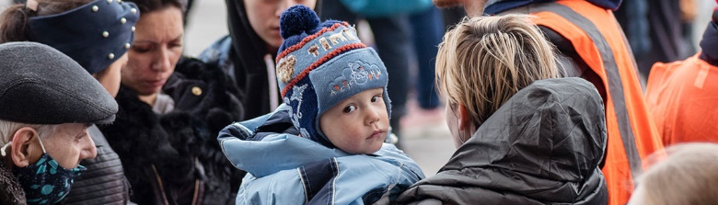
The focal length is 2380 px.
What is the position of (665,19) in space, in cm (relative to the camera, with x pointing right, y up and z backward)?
(165, 45, -1285)

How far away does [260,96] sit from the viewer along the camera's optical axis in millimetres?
7732

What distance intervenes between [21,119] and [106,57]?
1357mm

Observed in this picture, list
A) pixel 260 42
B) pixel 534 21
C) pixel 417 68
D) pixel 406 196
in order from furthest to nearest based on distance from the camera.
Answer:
pixel 417 68, pixel 260 42, pixel 534 21, pixel 406 196

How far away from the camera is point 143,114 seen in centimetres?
676

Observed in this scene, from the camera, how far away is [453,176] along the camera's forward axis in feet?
16.1

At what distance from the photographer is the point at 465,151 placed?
4999 millimetres

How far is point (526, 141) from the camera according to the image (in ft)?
15.8

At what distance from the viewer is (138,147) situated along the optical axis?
6.69 meters

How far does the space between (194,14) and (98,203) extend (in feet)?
49.1

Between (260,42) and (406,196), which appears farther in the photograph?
(260,42)

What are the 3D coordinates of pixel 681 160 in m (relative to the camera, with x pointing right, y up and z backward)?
(0.52, -0.09, -3.85)

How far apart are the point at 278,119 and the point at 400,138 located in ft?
22.3

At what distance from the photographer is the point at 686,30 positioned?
15.1 m

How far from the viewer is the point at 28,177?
528 cm

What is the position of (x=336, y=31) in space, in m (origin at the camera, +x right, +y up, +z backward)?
(-0.05, 0.16, -5.48)

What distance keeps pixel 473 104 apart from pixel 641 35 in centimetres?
715

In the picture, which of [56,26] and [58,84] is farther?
[56,26]

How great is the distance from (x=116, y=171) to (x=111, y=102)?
0.73 meters

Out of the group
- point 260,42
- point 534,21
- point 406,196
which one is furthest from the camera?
point 260,42

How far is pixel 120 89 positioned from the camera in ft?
22.5

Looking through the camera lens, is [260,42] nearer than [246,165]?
No

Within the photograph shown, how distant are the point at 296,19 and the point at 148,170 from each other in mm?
1408
